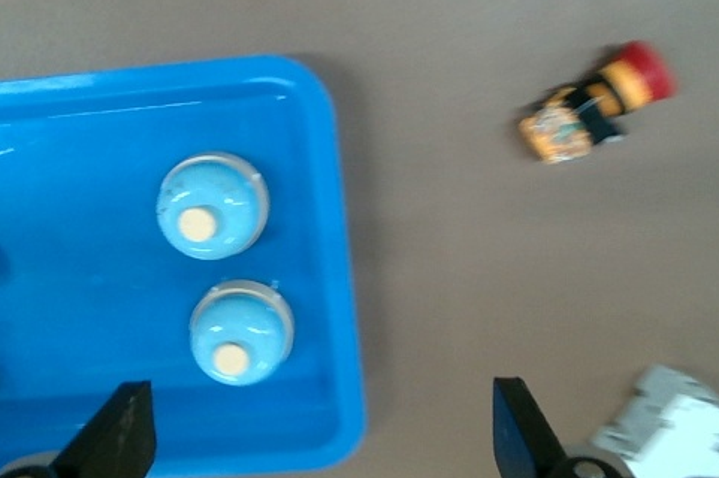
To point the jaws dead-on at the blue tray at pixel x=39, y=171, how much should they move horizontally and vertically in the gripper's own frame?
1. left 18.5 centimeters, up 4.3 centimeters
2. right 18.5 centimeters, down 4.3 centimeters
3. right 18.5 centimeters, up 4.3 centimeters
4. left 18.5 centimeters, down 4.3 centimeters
1.
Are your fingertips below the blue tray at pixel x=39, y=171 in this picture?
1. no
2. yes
2.
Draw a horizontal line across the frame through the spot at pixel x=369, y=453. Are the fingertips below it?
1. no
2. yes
1.
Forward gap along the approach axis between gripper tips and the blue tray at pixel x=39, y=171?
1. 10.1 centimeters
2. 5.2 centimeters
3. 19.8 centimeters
3.
